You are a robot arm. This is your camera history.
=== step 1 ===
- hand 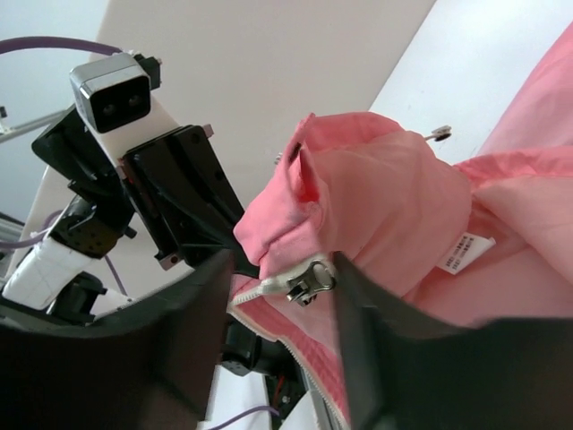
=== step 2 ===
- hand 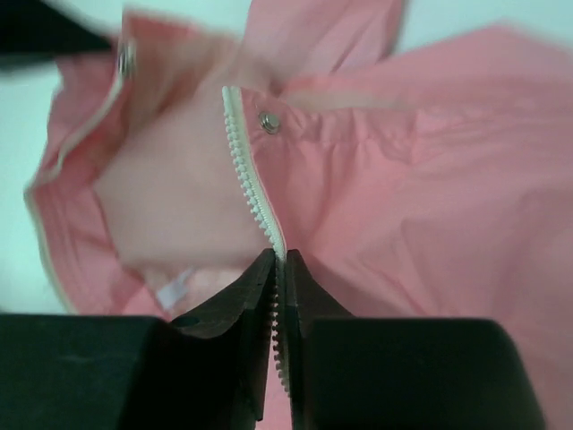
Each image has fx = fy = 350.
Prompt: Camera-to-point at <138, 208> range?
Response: About 29.9 cm

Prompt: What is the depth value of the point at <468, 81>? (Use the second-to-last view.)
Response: About 52.2 cm

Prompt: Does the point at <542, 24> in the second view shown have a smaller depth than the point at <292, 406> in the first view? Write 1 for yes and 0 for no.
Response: 1

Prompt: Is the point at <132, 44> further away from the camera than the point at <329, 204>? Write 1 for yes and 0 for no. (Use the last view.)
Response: 0

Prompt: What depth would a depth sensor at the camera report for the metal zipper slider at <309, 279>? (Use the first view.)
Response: About 14.1 cm

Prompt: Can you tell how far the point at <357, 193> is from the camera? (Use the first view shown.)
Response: About 19.1 cm

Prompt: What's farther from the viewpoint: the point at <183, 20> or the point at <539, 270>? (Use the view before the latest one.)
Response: The point at <183, 20>

